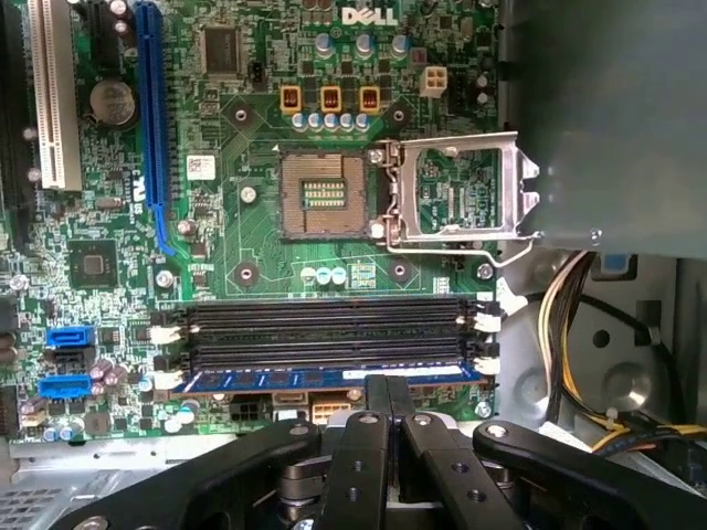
Input: Any idea how far the processor socket @ (324, 193) is from the ram @ (275, 378) in millimetres? Leave out the unit.
Output: 90
Input: How wide should I open the fingers to get around the processor socket in millimetres? Leave out the unit.
Output: 40
